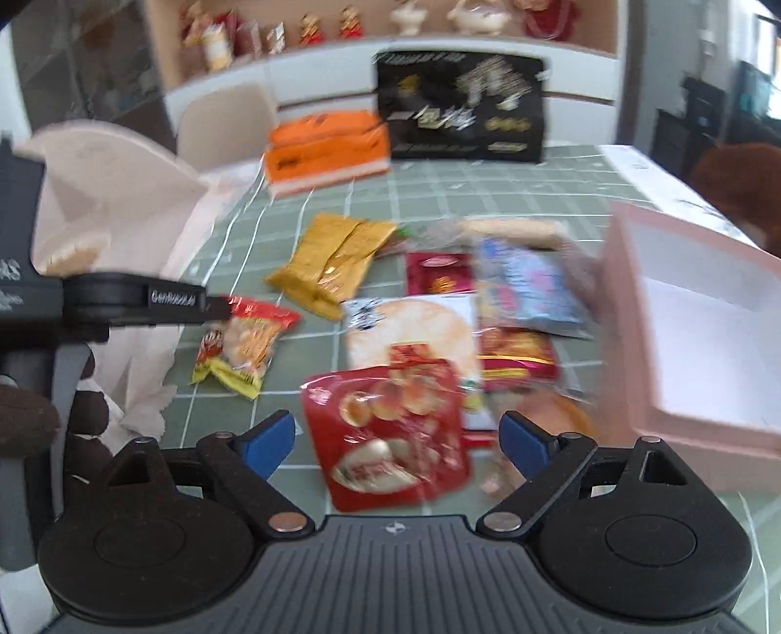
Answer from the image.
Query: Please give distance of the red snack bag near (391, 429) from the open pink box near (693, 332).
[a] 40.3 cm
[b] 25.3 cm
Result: b
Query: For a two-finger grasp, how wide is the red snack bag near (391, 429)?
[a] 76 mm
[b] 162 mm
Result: a
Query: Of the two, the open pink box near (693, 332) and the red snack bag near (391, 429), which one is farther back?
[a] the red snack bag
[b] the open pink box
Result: b
